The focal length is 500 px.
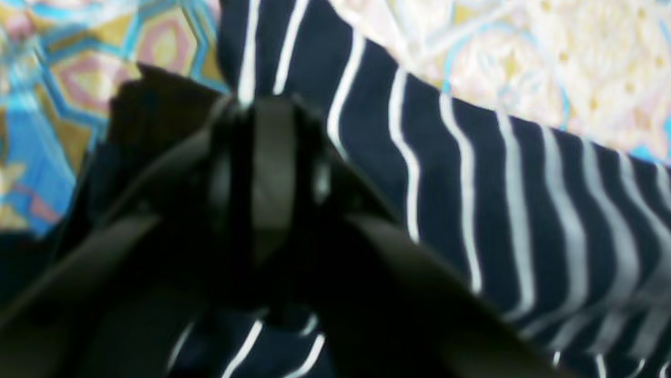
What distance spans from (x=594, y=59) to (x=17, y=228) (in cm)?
32.6

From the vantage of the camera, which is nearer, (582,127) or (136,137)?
(136,137)

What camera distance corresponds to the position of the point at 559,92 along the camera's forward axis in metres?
0.305

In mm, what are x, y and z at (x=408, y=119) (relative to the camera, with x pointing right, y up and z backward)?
(34, 34, -246)

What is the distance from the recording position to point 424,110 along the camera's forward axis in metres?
0.249

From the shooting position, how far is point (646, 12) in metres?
0.339

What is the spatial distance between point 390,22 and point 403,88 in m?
0.039

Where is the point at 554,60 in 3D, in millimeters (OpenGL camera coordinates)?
(126, 76, -305)

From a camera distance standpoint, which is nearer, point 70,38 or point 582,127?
point 70,38

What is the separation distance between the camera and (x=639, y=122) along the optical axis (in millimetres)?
332

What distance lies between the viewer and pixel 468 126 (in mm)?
258

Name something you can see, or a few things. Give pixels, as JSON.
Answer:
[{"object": "striped T-shirt", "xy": [491, 190]}]

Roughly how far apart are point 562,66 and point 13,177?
29.6 centimetres

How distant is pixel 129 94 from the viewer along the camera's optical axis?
20.2cm

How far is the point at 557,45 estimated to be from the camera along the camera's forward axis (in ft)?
1.003

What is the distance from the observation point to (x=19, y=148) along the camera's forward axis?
0.184m

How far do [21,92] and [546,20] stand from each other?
0.283 metres
